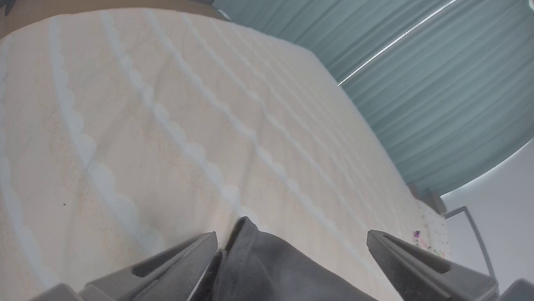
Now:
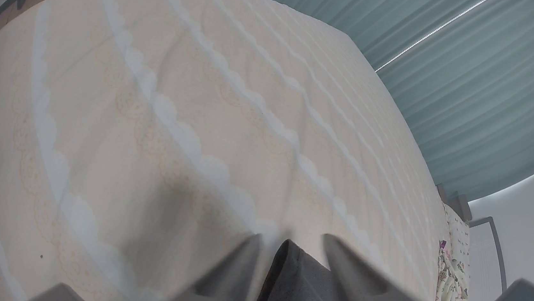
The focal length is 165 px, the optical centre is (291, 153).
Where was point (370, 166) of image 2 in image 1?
[324, 159]
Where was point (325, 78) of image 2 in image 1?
[284, 91]
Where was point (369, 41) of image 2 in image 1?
[333, 56]
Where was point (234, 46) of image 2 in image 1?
[208, 68]
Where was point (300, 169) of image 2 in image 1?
[258, 156]
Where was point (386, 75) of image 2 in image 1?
[350, 86]
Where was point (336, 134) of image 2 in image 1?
[290, 133]
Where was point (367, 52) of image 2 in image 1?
[331, 66]
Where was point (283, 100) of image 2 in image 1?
[245, 108]
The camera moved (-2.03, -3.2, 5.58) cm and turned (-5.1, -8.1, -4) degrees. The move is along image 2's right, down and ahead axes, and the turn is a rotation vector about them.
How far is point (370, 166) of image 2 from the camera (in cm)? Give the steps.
Match in image 1: (324, 159)
Lens distortion: too large to triangulate
Depth ~ 26.1 cm
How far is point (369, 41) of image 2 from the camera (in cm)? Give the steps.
Match in image 1: (333, 56)
Lens distortion: too large to triangulate
Depth ~ 113.3 cm
